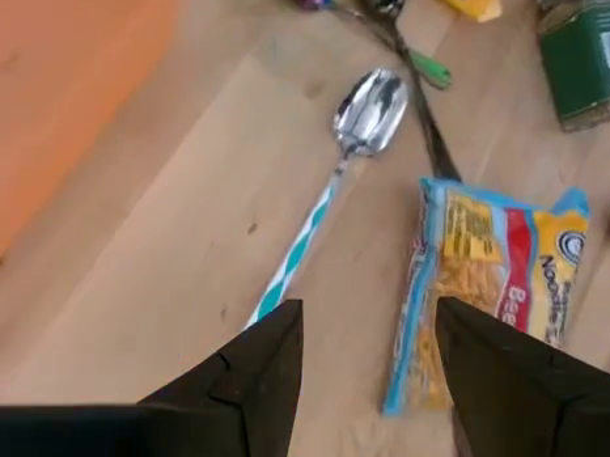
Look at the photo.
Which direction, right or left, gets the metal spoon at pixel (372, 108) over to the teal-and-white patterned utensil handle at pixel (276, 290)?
left
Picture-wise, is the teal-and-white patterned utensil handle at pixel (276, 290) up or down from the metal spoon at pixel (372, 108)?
down
